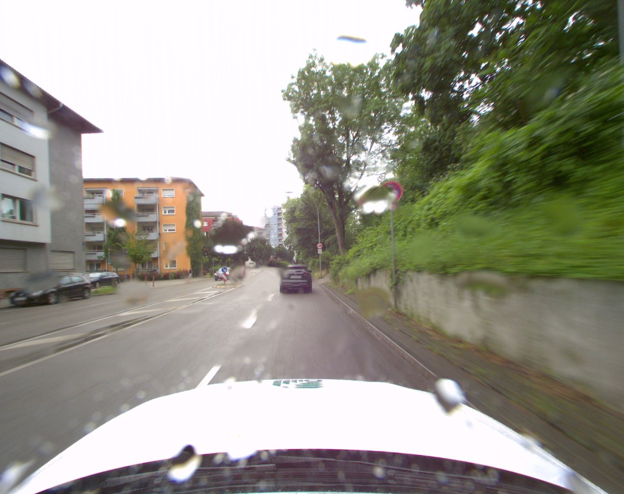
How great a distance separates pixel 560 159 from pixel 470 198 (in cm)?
196

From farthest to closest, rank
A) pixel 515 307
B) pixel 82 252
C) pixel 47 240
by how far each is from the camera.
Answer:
pixel 82 252 > pixel 47 240 > pixel 515 307

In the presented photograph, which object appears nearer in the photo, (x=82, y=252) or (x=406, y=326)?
(x=406, y=326)

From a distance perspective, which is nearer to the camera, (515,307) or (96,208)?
(515,307)

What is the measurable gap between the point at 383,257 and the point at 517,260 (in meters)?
5.12

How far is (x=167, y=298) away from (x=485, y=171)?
44.3 feet

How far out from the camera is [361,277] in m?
12.8

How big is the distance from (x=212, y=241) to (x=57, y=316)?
38861mm

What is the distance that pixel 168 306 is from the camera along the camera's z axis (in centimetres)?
1141

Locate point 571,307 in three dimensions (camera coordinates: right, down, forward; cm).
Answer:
(255, 60, 316)

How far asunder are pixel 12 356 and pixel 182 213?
147ft

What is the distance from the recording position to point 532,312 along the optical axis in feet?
12.0

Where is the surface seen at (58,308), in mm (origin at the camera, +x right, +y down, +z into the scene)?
(-10795, 2565, 12099)

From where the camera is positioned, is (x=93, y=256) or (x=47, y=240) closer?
(x=47, y=240)

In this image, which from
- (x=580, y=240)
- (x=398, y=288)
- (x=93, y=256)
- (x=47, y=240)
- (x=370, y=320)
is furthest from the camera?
(x=93, y=256)

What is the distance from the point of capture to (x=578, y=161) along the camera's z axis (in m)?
5.09

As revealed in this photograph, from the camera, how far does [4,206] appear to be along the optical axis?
1692 centimetres

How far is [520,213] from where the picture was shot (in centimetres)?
507

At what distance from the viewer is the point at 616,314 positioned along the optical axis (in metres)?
2.75

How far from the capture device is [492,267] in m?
4.37

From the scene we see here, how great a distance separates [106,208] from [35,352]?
43966 mm

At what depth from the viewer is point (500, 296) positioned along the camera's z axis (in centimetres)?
425

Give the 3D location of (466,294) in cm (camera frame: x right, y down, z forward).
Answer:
(246, 77, 505)
